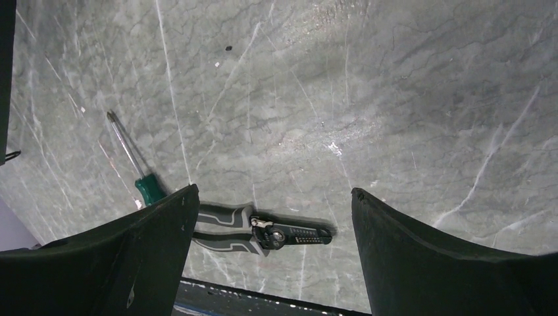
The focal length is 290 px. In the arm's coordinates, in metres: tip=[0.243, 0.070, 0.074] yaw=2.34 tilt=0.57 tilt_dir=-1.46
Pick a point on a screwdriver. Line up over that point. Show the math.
Screwdriver: pixel (148, 187)
Spot straight below the gripper: (318, 140)
Gap right in the image ~ -0.180 m
Gap up in the image ~ -0.088 m
Image right, in the arm's axes = (cos(yaw), sin(yaw)) = (cos(2.34), sin(2.34)) = (-0.696, 0.718)
Image up, in the arm's axes = (-sin(yaw), cos(yaw)) = (-0.718, -0.696)
Move = gap right * image right + gap up * image up = -0.180 * (-0.696, 0.718) + (-0.088) * (-0.718, -0.696) = (0.188, -0.068) m
Goal = tip + move = (0.243, 0.070) + (0.188, -0.068) = (0.431, 0.002) m
Distance to move = sqrt(0.188**2 + (-0.068)**2) = 0.200 m
Lined up to begin with (within 0.02 m)? 0.200 >= 0.02, so no
